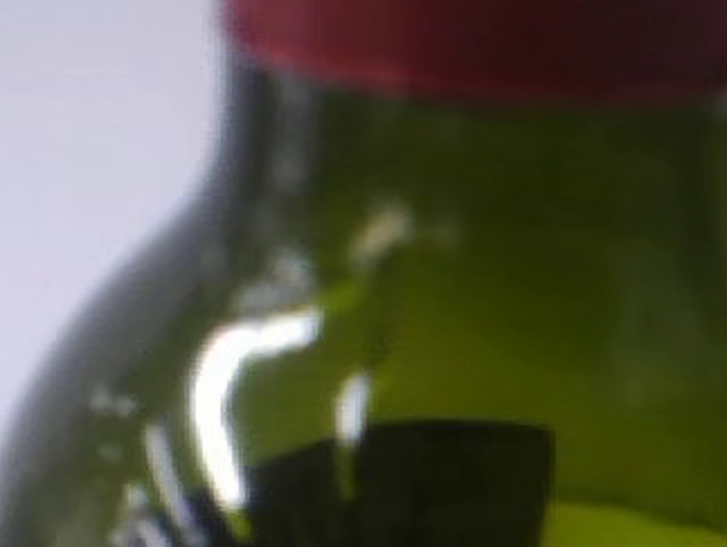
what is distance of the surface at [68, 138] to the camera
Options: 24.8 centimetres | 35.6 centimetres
35.6 centimetres
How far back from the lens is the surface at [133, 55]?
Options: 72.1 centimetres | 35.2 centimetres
35.2 centimetres
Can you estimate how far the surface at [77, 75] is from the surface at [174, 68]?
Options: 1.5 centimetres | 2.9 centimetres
2.9 centimetres
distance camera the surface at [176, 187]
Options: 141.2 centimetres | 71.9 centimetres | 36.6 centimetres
36.6 centimetres
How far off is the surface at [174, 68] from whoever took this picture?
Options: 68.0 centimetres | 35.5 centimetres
35.5 centimetres
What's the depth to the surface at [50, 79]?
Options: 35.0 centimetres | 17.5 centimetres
35.0 centimetres
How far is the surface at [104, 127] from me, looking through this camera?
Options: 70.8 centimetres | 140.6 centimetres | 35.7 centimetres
35.7 centimetres
